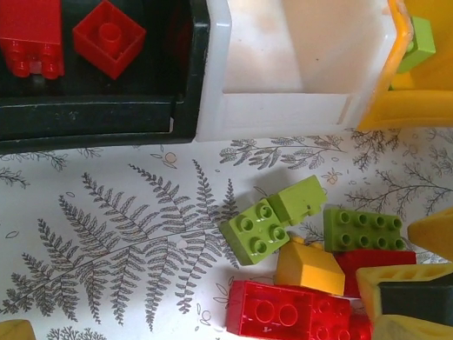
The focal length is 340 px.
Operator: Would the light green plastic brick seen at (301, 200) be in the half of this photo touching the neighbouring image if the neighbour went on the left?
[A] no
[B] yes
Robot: A
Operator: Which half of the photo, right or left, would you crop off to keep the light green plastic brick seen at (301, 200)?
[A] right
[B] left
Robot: B
